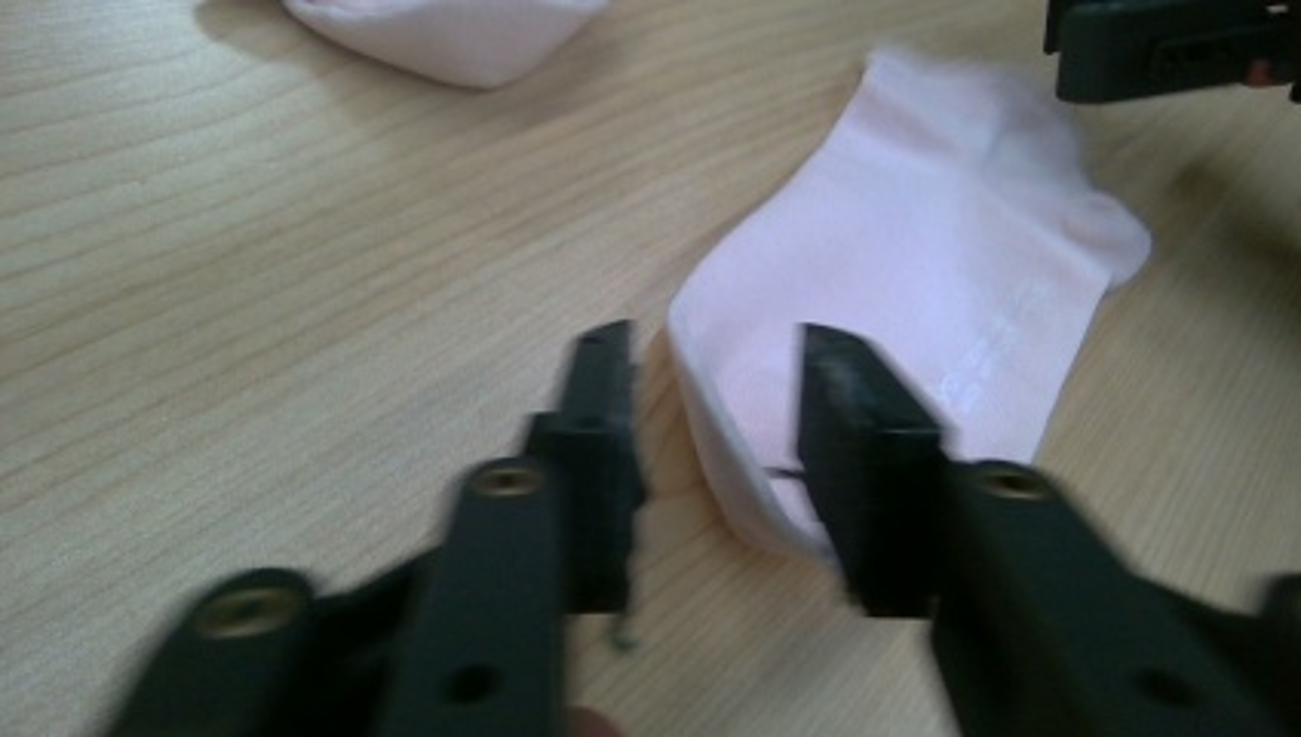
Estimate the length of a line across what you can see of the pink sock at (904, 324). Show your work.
Physical size ~ 8.2 cm
Endpoints: (761, 206), (1038, 434)
Size in the image = sqrt((1038 - 761)**2 + (434 - 206)**2) = 359 px
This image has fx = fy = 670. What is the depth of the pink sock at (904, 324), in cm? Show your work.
Distance from the camera = focal length * physical size / size in the image = 670 * 8.2 / 359 = 15.3 cm
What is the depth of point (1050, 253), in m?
0.178
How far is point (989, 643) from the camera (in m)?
0.062
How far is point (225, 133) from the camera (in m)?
0.128
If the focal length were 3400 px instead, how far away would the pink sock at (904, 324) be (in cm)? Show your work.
Distance from the camera = focal length * physical size / size in the image = 3400 * 8.2 / 359 = 77.7 cm
